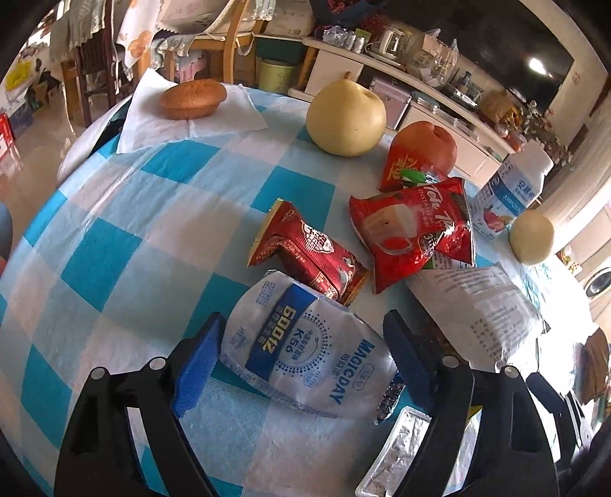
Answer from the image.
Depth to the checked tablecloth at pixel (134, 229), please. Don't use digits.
Thirteen centimetres

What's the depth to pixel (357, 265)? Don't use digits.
Fifteen centimetres

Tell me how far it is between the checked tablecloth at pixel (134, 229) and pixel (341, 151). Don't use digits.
Nineteen centimetres

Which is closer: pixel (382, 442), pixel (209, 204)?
Pixel (382, 442)

